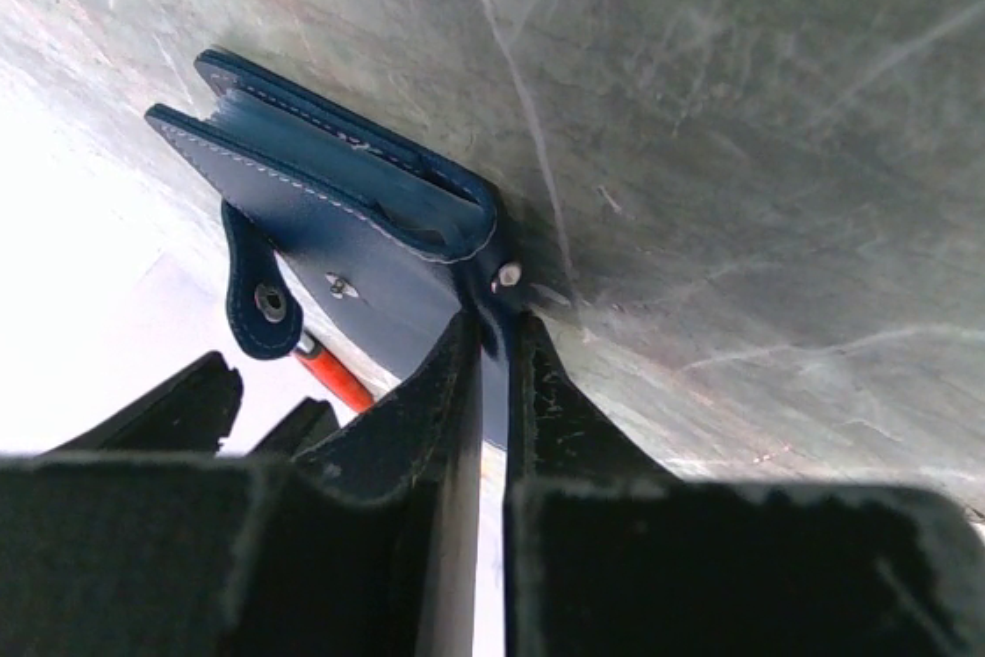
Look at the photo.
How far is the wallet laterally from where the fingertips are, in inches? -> Left by 0.8 inches
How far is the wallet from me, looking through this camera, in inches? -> Approximately 5.1 inches
